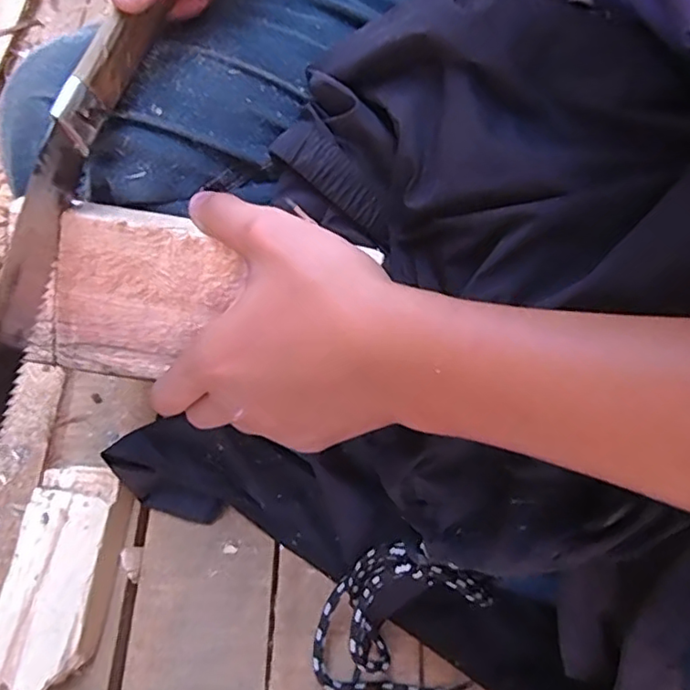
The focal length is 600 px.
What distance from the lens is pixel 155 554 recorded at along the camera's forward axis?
0.377 m

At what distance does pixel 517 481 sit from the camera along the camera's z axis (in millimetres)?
246

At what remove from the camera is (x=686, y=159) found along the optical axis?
227mm

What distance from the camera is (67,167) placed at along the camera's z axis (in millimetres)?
249

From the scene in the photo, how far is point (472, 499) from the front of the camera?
0.258m

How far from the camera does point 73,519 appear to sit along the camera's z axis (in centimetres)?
35.7

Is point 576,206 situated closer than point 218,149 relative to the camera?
Yes

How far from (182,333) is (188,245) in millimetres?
43

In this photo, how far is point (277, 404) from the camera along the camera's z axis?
250mm

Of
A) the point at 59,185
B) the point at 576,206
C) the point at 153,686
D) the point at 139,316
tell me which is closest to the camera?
the point at 576,206

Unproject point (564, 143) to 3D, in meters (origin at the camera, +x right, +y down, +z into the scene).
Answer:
(0.087, -0.080, 0.234)

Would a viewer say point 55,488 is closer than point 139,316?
No

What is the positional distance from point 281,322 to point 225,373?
0.036 m

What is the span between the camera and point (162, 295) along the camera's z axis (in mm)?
268

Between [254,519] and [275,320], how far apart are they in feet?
0.635

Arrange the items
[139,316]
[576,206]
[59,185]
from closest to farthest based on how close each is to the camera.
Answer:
[576,206] < [59,185] < [139,316]

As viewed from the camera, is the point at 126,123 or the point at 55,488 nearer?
the point at 126,123

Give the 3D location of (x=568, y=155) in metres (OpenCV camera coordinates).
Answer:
(0.088, -0.075, 0.232)

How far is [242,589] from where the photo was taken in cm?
37.0

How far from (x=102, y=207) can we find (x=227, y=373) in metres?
0.097

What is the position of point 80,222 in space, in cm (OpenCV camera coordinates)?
(-11.5, -5.3, 25.6)

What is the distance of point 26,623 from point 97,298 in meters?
0.196

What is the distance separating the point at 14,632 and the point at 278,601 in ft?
0.478
